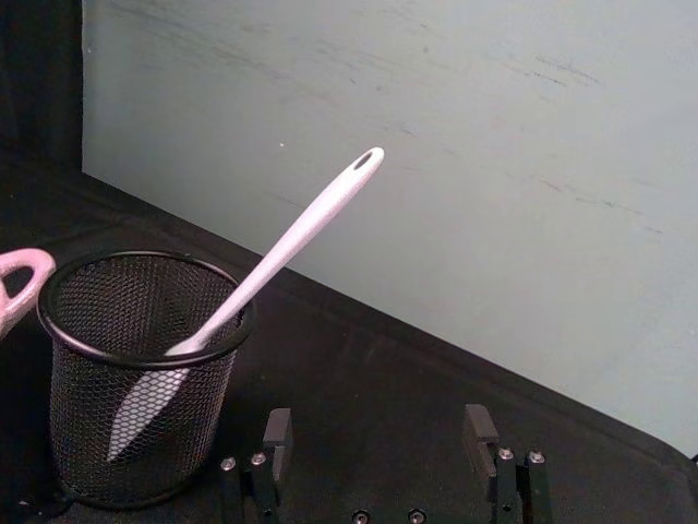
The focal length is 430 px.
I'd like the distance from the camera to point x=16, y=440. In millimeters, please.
From where the picture was taken, point x=16, y=440 is about 237 millimeters away.
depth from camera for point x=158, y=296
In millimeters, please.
Relative to the camera, point x=158, y=296 sits at a depth of 240 millimeters.
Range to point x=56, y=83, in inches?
The camera sees point x=56, y=83 at a depth of 30.3 inches.
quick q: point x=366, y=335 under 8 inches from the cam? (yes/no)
No
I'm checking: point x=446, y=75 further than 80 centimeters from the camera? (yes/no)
No
